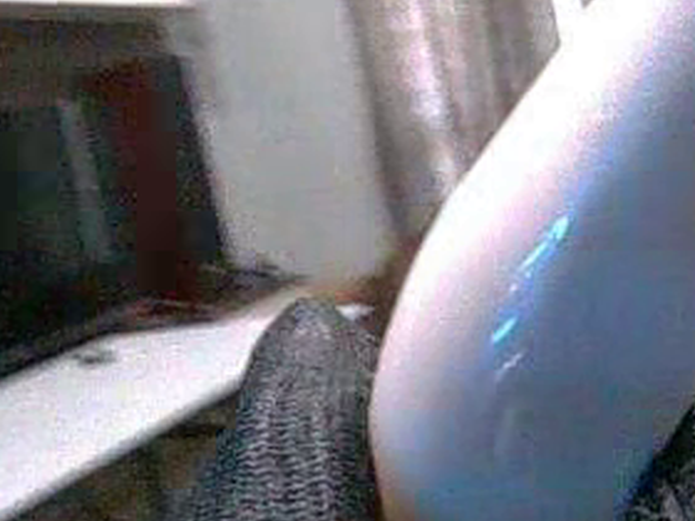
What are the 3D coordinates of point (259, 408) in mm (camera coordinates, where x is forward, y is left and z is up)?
(73, 6, -11)

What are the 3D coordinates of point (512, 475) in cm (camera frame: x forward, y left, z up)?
(6.5, -1.1, -1.4)

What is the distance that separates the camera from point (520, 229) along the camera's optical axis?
6.5 cm

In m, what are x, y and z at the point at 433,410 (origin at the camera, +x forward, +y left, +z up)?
(0.066, -0.006, -0.010)

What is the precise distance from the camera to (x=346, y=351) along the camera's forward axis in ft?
0.267

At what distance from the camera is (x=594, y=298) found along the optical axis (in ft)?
0.206

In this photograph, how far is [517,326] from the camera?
2.50 inches

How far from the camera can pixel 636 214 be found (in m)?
0.063

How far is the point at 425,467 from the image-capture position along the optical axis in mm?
67

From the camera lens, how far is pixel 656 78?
6.3cm

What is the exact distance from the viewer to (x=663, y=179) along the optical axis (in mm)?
62

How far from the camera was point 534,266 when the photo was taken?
0.209ft
